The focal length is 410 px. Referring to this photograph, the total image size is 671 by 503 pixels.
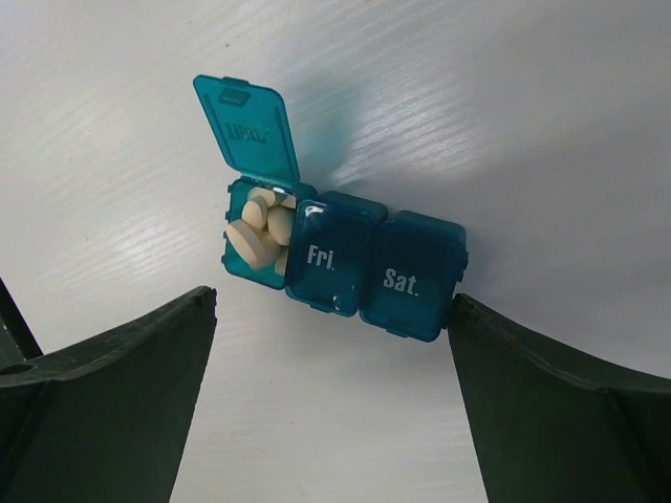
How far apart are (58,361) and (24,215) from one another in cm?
18.1

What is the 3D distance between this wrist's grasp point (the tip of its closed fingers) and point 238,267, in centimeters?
3.6

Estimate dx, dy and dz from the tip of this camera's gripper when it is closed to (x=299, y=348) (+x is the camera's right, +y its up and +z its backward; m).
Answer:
(-0.014, -0.026, -0.036)

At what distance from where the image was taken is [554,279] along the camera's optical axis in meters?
0.141

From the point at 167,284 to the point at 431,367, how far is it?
5.09 inches

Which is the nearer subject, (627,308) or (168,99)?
(627,308)

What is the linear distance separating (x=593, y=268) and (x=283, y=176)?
0.351ft

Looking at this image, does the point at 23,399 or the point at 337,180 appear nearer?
the point at 23,399

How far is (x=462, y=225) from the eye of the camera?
0.145 metres

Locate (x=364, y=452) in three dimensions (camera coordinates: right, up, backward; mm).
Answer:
(13, -94, -191)

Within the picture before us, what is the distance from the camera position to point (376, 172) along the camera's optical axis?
0.150 metres

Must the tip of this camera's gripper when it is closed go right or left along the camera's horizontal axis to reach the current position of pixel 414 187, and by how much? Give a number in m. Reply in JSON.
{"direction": "right", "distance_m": 0.030}

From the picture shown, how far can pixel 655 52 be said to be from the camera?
114mm

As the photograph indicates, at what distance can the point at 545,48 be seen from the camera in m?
0.122

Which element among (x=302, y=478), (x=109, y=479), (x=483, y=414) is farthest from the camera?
(x=302, y=478)

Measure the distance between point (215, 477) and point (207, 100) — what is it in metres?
0.211

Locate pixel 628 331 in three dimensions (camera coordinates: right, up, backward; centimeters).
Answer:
(9.9, -2.7, -13.8)

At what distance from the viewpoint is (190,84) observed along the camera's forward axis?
163 mm

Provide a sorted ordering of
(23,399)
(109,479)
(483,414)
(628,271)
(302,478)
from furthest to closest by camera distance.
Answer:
1. (302,478)
2. (628,271)
3. (483,414)
4. (109,479)
5. (23,399)

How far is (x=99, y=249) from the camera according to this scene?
0.208 meters

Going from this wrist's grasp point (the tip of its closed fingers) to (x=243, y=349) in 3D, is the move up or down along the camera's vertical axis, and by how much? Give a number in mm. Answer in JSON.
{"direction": "down", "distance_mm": 29}

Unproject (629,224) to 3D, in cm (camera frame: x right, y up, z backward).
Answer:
(9.2, 0.8, -12.8)

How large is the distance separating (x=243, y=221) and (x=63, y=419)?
0.277ft

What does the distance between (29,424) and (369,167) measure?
12.0 cm

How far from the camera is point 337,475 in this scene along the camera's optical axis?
0.201 m

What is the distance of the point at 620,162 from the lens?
12.4cm

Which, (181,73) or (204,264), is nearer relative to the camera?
(181,73)
